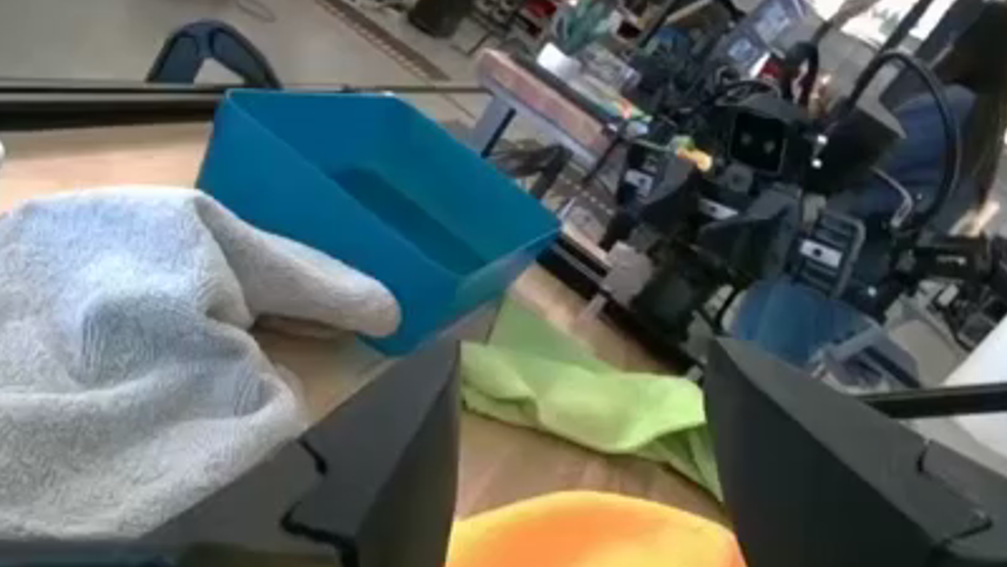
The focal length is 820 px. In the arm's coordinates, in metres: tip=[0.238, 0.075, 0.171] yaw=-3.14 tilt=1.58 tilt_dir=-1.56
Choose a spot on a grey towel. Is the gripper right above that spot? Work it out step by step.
Grey towel: pixel (89, 379)
Where the gripper would land: below the picture
Error right in the picture ≈ -0.095 m
Error up in the picture ≈ 0.180 m
Picture right, in the arm's axes = (cos(yaw), sin(yaw)) = (cos(-3.14), sin(-3.14)) = (-1.000, -0.002)
Picture up, in the arm's axes = (-sin(yaw), cos(yaw)) = (0.002, -1.000)
Move = error right · picture right + error up · picture up = -0.095 · (-1.000, -0.002) + 0.180 · (0.002, -1.000) = (0.095, -0.180) m
New position = tip + move = (0.238, 0.075) + (0.095, -0.180) = (0.333, -0.105) m
Length of the move = √(0.095² + (-0.180)²) = 0.204 m
Lined up (within 0.02 m)? 0.204 ≥ 0.02, so no
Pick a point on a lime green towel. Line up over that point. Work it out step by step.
Lime green towel: pixel (534, 381)
Where the gripper would land: below the picture
Error right in the picture ≈ 0.109 m
Error up in the picture ≈ 0.369 m
Picture right, in the arm's axes = (cos(yaw), sin(yaw)) = (cos(-3.14), sin(-3.14)) = (-1.000, -0.002)
Picture up, in the arm's axes = (-sin(yaw), cos(yaw)) = (0.002, -1.000)
Move = error right · picture right + error up · picture up = 0.109 · (-1.000, -0.002) + 0.369 · (0.002, -1.000) = (-0.108, -0.369) m
New position = tip + move = (0.238, 0.075) + (-0.108, -0.369) = (0.130, -0.294) m
Length of the move = √((-0.108)² + (-0.369)²) = 0.384 m
Lined up already (within 0.02 m)? 0.384 ≥ 0.02, so no
